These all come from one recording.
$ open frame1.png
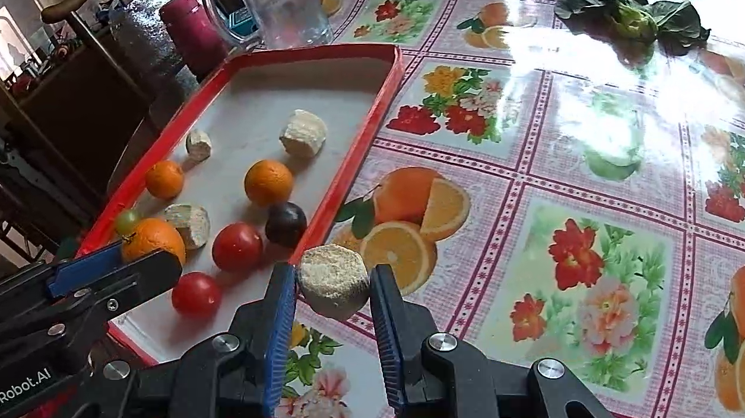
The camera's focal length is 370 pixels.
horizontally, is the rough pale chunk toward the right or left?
left
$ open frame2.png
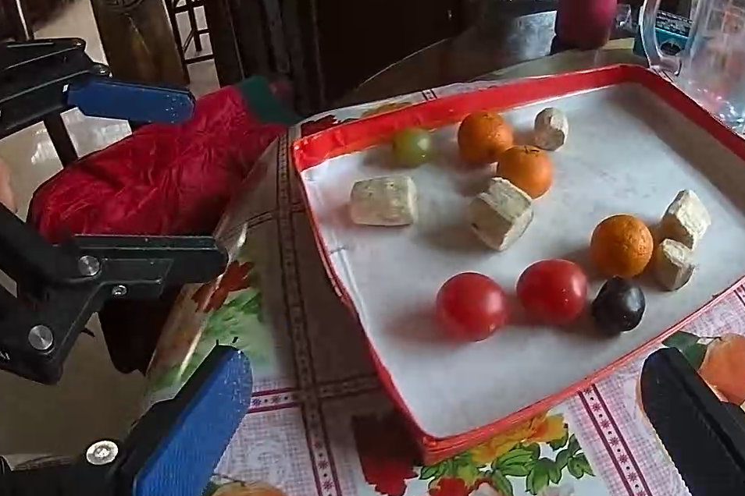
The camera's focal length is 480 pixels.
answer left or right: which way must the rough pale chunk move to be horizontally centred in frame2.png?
left
